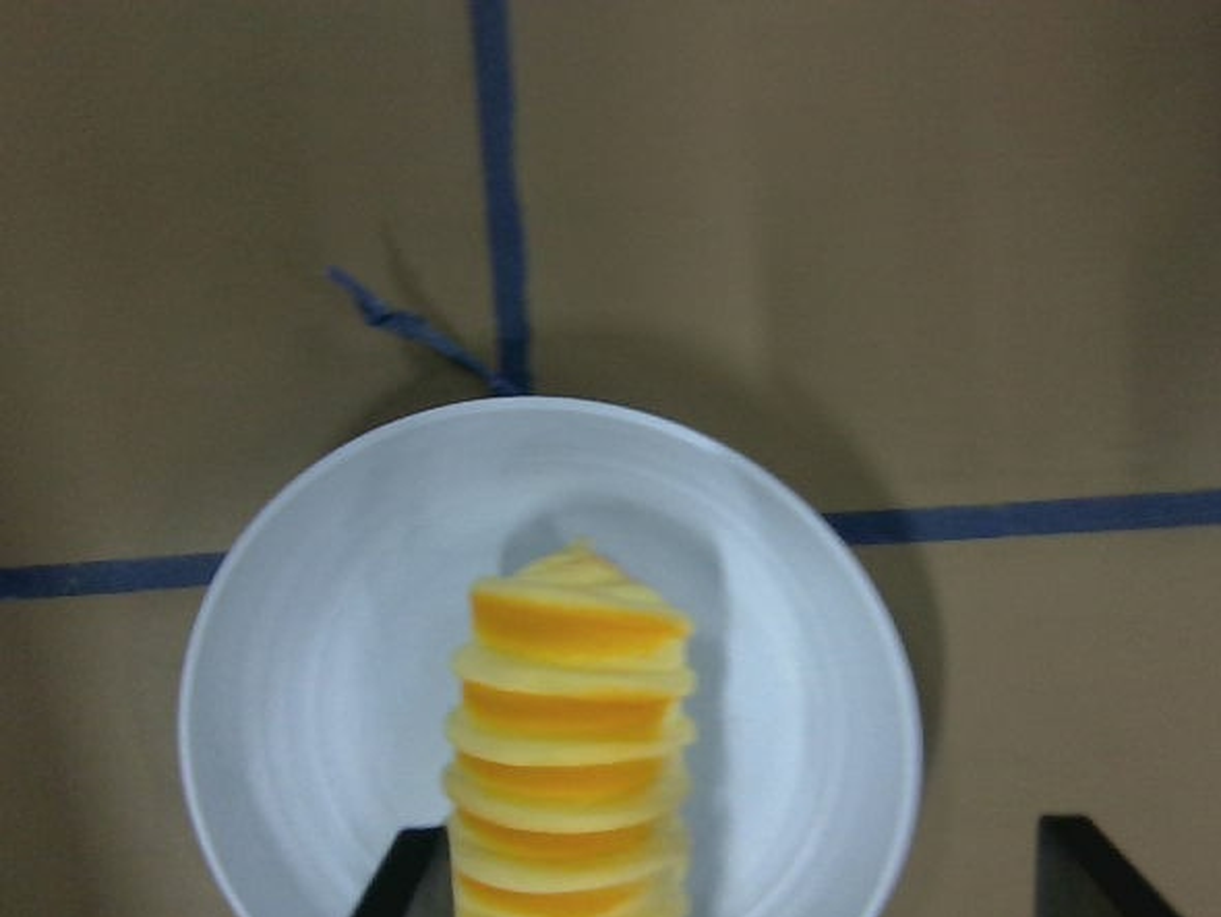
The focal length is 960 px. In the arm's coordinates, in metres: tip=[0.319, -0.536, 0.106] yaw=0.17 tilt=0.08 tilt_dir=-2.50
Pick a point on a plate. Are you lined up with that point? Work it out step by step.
Plate: at (319, 694)
Spot straight below the gripper: (736, 641)
Offset right in the picture ≈ -0.122 m
Offset up in the picture ≈ -0.016 m
Picture right, in the arm's axes = (cos(yaw), sin(yaw)) = (cos(0.17), sin(0.17)) = (0.986, 0.169)
Picture up, in the arm's axes = (-sin(yaw), cos(yaw)) = (-0.169, 0.986)
Move = offset right · picture right + offset up · picture up = -0.122 · (0.986, 0.169) + (-0.016) · (-0.169, 0.986) = (-0.118, -0.036) m
Target = tip + move = (0.319, -0.536) + (-0.118, -0.036) = (0.201, -0.572) m
Length of the move = √((-0.118)² + (-0.036)²) = 0.123 m
Lined up (within 0.02 m)? 0.123 ≥ 0.02, so no
